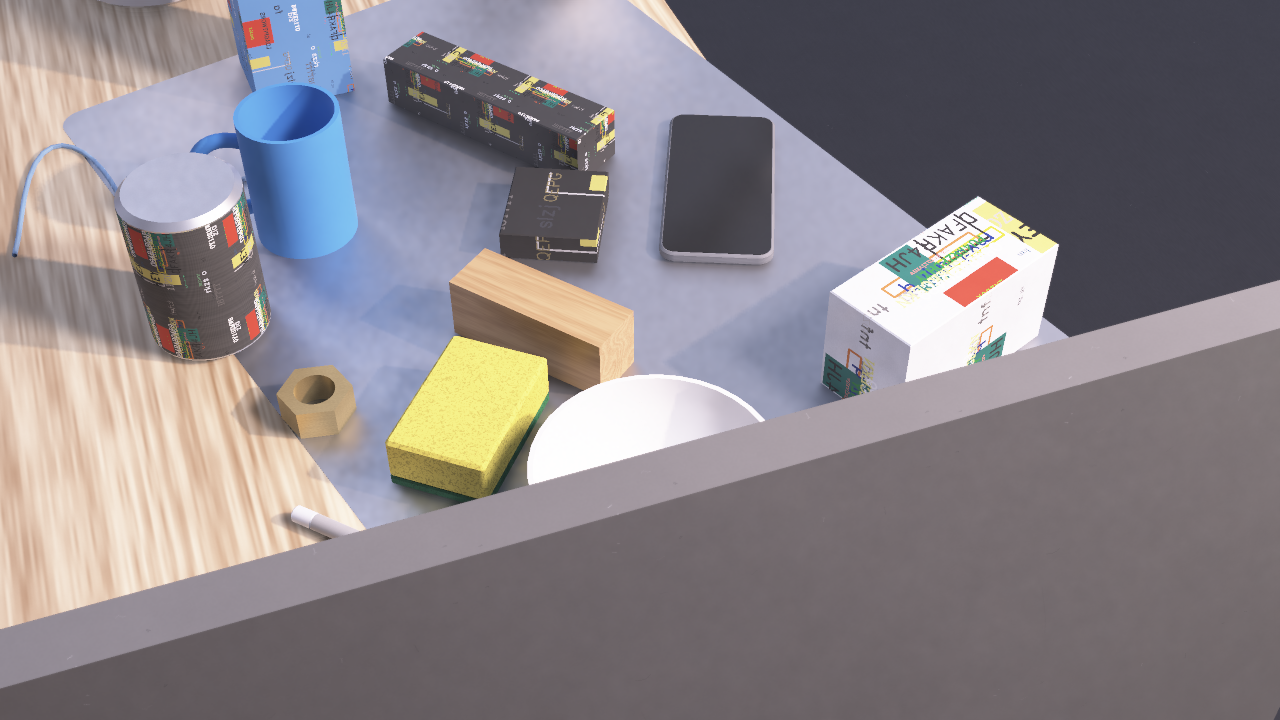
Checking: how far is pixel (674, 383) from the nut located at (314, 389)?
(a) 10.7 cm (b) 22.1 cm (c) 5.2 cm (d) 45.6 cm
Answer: b
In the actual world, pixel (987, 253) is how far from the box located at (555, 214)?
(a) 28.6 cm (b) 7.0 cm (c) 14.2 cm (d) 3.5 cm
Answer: a
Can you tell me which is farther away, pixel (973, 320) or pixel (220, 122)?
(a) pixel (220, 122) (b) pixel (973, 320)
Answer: a
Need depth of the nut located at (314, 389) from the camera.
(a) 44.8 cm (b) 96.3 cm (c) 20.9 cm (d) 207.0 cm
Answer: b
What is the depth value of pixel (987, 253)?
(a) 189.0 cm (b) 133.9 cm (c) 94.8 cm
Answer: c
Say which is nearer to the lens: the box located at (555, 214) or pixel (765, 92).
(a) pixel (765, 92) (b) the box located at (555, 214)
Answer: b
